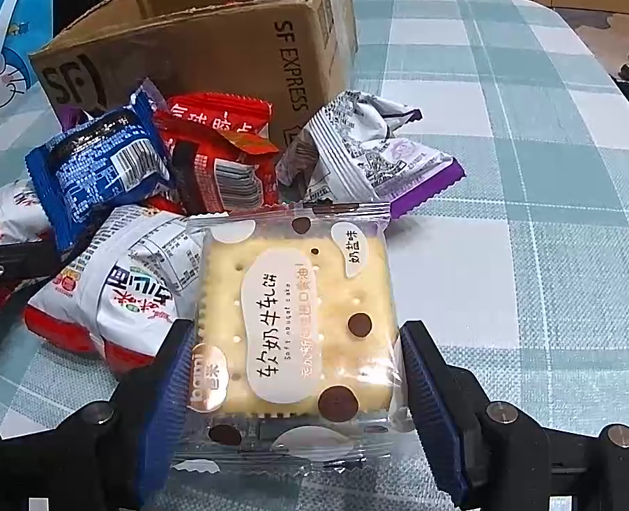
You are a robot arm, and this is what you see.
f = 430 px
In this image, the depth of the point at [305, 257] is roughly 12.6cm.
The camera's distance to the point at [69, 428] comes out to 6.8cm.
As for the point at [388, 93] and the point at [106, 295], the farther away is the point at [388, 93].
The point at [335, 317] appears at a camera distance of 11.4cm.
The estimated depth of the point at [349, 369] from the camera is 10.6cm.
